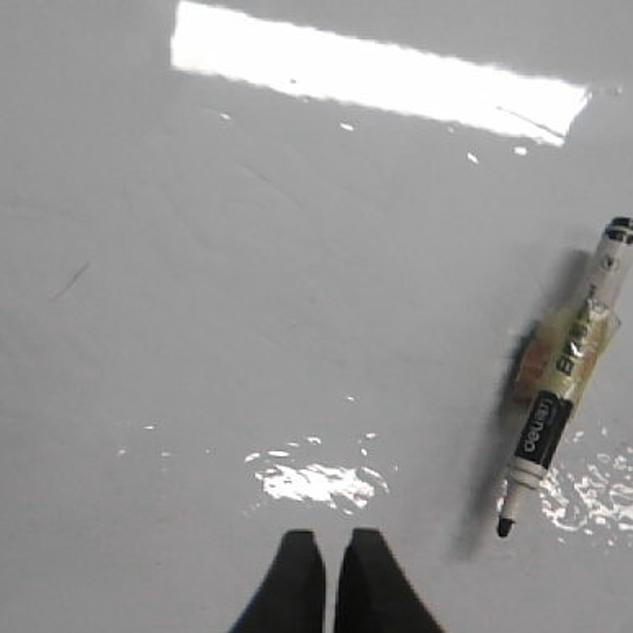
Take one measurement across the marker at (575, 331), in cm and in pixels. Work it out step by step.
Actual size ≈ 10.6 cm
Edges: (507, 472), (631, 219)
Size in pixels = sqrt((631 - 507)^2 + (472 - 219)^2) = 282 px
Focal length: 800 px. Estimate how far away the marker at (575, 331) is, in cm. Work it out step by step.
Distance = focal length * actual size / size in pixels = 800 * 10.6 / 282 = 30.1 cm
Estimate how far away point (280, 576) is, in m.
0.10
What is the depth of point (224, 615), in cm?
29.6
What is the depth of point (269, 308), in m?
0.30
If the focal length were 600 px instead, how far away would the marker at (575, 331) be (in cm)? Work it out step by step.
Distance = focal length * actual size / size in pixels = 600 * 10.6 / 282 = 22.6 cm
